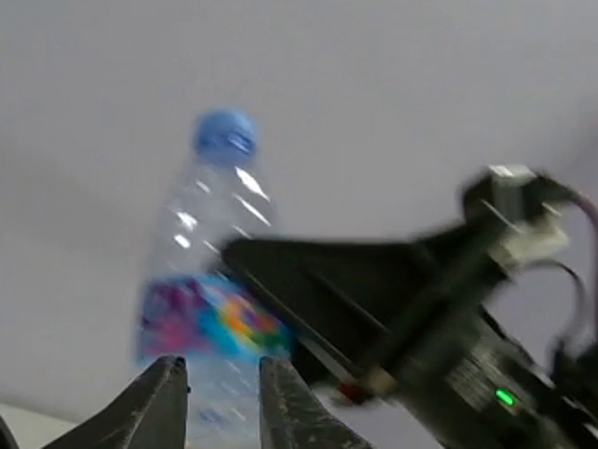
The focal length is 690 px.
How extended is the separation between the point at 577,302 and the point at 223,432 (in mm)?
759

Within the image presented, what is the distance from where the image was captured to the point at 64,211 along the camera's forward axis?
2.278ft

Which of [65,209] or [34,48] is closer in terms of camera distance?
[34,48]

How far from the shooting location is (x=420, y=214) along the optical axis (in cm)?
94.7

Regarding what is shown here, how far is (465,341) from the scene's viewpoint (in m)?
0.300

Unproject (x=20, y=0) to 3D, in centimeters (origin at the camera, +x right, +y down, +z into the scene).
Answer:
(-23.5, -18.8, 58.0)

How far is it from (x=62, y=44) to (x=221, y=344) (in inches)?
17.35

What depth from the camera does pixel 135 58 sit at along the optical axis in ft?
2.142

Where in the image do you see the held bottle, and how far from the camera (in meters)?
[209, 237], 0.300 meters

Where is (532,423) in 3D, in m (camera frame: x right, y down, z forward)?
(0.102, 0.087, 0.301)

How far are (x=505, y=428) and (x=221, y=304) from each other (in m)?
0.137

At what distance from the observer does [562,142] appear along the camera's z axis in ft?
3.303

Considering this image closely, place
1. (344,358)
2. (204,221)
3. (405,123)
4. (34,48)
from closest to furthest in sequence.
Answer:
(344,358)
(204,221)
(34,48)
(405,123)

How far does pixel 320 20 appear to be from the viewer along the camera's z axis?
724mm

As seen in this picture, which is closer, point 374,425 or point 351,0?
point 351,0

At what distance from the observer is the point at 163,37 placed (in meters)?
0.657

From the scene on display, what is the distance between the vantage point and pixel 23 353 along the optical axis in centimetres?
75.5

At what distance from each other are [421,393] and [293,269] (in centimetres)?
7.9
